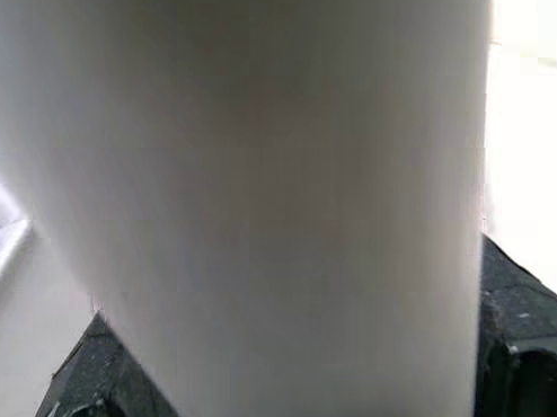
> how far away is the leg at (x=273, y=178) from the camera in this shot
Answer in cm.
4.8 centimeters
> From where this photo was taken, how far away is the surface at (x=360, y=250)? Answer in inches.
2.1 inches
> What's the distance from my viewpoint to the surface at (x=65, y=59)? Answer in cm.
4.2 centimeters
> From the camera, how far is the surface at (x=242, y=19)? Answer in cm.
4.2 centimeters
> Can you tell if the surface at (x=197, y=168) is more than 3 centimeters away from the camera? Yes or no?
yes
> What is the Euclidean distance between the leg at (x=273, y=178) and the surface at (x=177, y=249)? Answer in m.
0.014 meters
